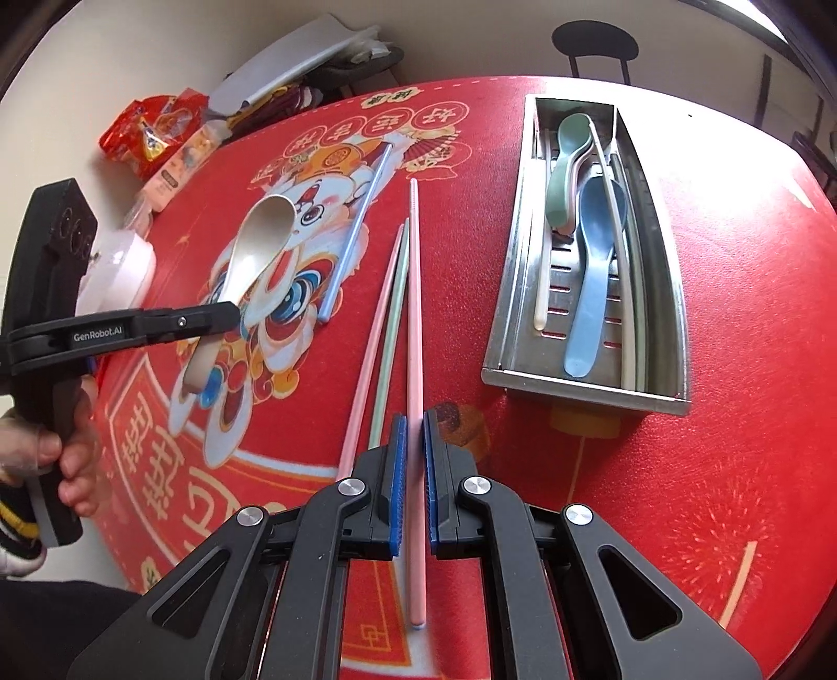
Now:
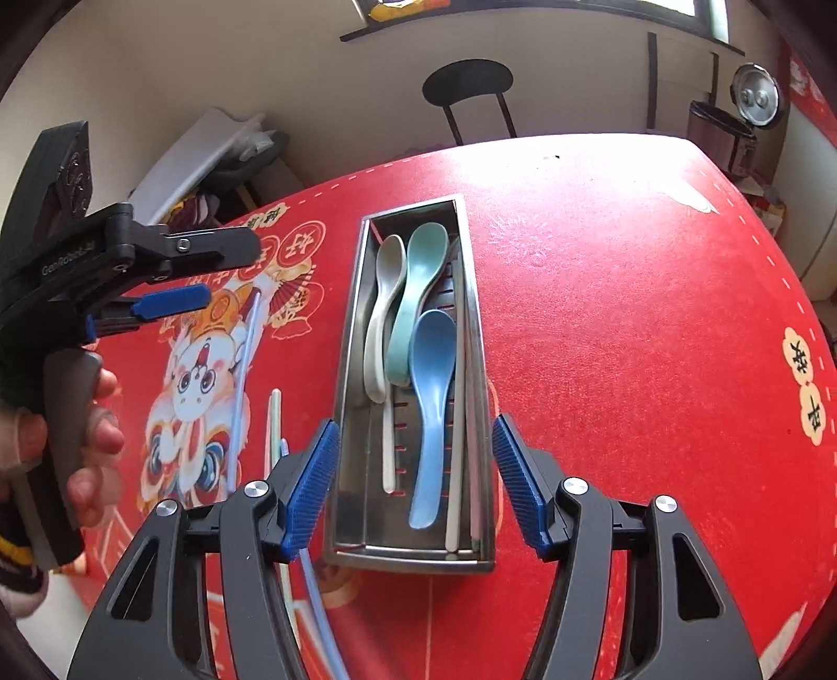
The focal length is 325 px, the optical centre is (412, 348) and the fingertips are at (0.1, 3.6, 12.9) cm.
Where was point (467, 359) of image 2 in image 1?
[638, 226]
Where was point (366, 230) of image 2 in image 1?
[534, 106]
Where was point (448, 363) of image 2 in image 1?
[614, 225]
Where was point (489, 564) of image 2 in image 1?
[688, 403]
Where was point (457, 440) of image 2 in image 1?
[637, 289]
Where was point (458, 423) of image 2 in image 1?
[638, 275]
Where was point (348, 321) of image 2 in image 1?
[515, 168]
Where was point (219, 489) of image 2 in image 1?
[304, 320]
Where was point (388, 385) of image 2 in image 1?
[567, 226]
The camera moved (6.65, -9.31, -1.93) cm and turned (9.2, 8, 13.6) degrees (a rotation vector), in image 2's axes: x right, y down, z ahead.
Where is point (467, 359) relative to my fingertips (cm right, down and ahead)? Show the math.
Match in image 1: (638, 226)
Lens distortion: too large to triangulate
Depth ≈ 22.2 cm
Right of the camera = (x - centre x) × depth / focal length = (467 - 412) × 22.2 / 325 = 3.8 cm
Down from the camera = (y - centre y) × depth / focal length = (359 - 348) × 22.2 / 325 = 0.8 cm
Offset = (right, down, depth) - fingertips = (3.8, 0.8, 22.2) - (0.1, 3.6, 12.9) = (3.7, -2.8, 9.3) cm
If I closed now, would that point be between the fingertips? no
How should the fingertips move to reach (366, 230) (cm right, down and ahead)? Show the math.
Match in image 1: (534, 106)
Lens distortion: too large to triangulate
Depth ≈ 28.1 cm
Right of the camera ≈ -4.2 cm
Down from the camera ≈ -10.8 cm
Offset = (right, down, depth) - fingertips = (-4.2, -10.8, 28.1) - (0.1, 3.6, 12.9) = (-4.3, -14.4, 15.2) cm
If I closed now, would that point be between the fingertips? no
